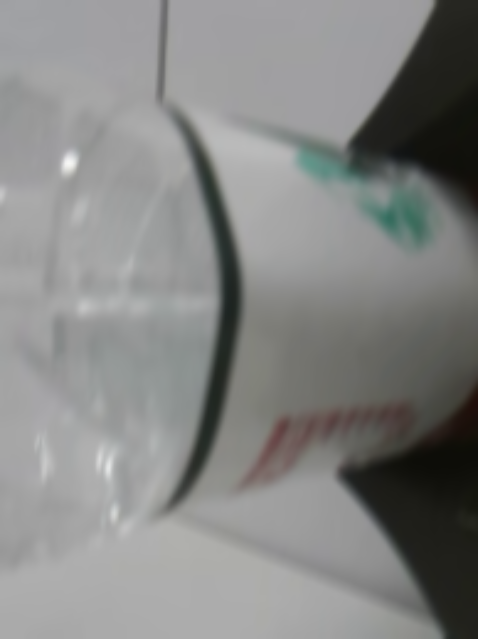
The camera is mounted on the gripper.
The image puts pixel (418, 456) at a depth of 8.4 centimeters.
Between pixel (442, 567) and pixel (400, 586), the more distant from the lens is pixel (400, 586).
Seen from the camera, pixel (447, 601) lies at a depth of 6.2 centimeters.
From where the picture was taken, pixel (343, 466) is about 9.3 centimeters away.
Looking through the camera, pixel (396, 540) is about 7.7 centimeters away.
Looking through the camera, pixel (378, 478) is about 8.1 centimeters away.
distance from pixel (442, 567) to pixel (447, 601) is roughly 0.4 centimeters
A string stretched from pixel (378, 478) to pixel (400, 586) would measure 28.8 centimeters.
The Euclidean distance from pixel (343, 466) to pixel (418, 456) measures 1.5 centimeters.
